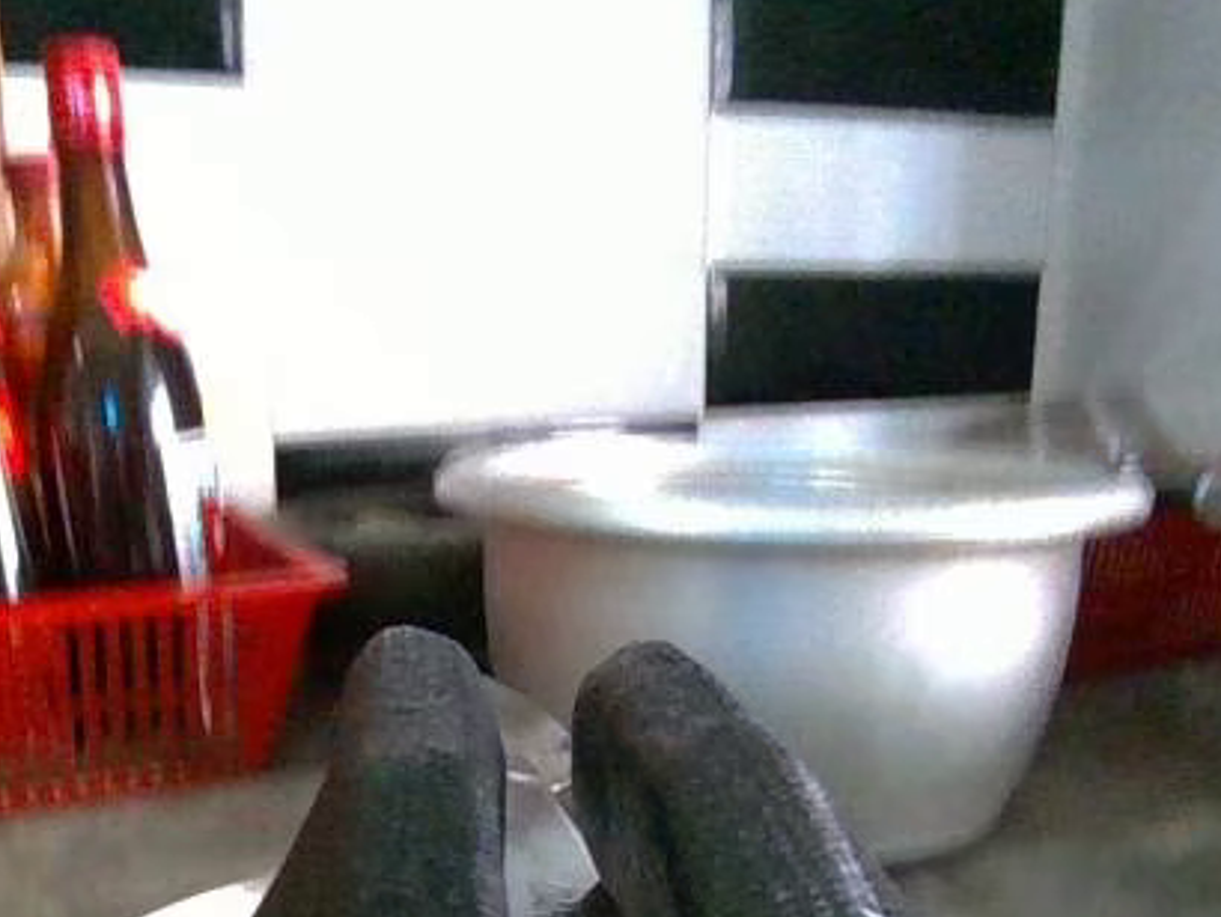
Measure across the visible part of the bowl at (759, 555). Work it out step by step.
Physical size ≈ 22.2 cm
Endpoints: (511, 447), (1054, 683)
Size in pixels = √((1054 − 511)² + (683 − 447)²) = 592 px
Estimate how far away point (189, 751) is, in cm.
46.3
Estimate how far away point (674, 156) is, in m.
0.749
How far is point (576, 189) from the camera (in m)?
0.730
